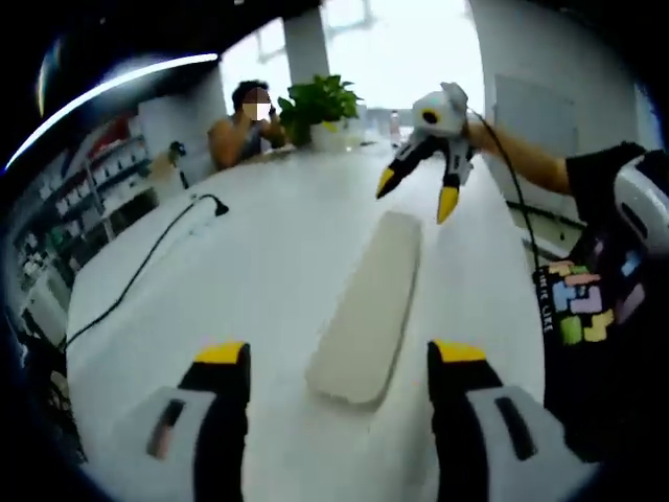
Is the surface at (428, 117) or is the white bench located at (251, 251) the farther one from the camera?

Ranking the surface at (428, 117) and the white bench located at (251, 251) by depth, the farther comes out as the white bench located at (251, 251).

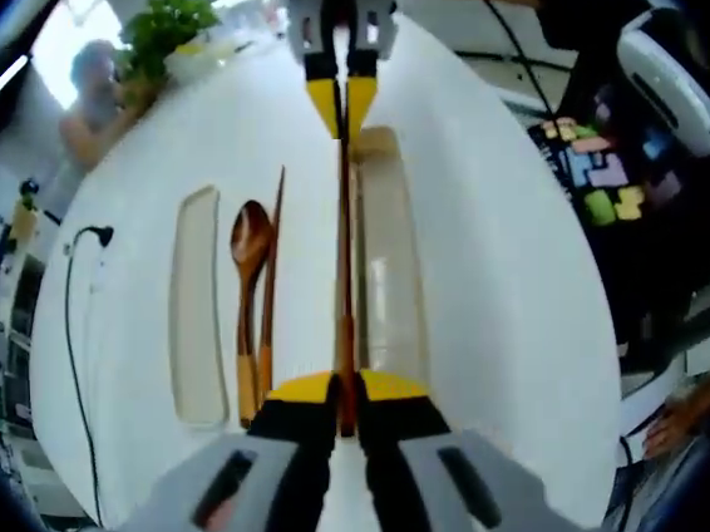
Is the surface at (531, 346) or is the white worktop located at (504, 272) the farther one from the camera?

Ranking the surface at (531, 346) and the white worktop located at (504, 272) by depth, the farther comes out as the white worktop located at (504, 272).

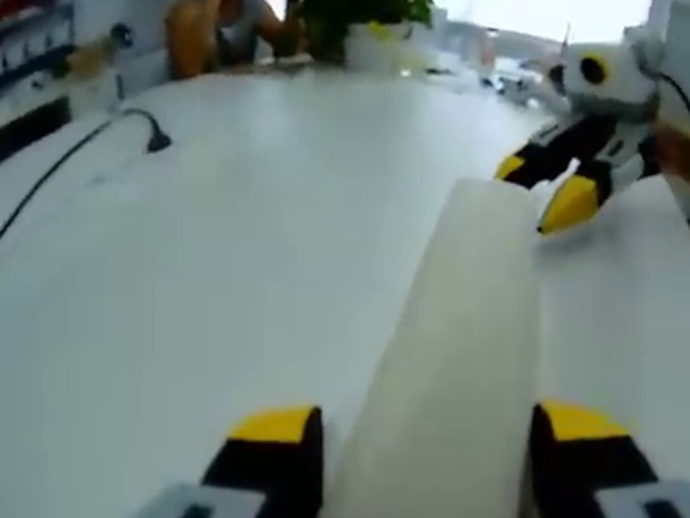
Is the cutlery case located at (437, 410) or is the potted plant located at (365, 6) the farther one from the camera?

Ranking the cutlery case located at (437, 410) and the potted plant located at (365, 6) by depth, the farther comes out as the potted plant.

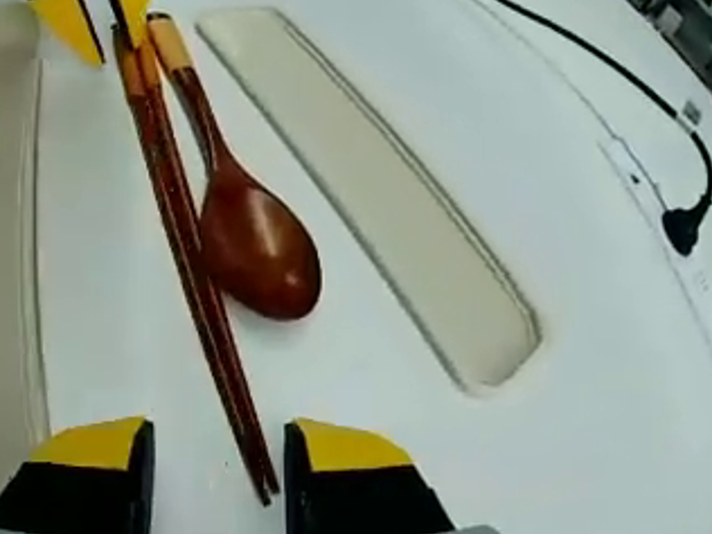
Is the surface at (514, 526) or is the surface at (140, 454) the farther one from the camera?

Ranking the surface at (514, 526) and the surface at (140, 454) by depth, the farther comes out as the surface at (514, 526).

